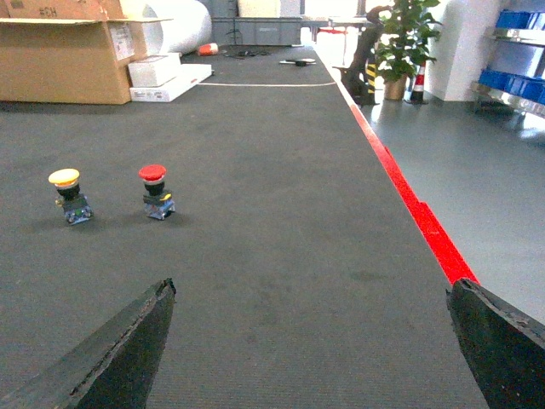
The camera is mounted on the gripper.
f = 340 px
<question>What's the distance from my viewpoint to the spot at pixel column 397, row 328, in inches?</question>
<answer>roughly 14.0 in</answer>
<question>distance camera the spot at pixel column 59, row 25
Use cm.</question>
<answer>roughly 100.9 cm</answer>
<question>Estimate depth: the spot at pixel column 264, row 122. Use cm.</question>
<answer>roughly 99.0 cm</answer>
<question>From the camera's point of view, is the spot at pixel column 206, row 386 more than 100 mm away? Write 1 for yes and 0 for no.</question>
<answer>1</answer>
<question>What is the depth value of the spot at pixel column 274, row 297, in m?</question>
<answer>roughly 0.391 m</answer>
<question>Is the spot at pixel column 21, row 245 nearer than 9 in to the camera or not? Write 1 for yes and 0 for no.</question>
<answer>0</answer>
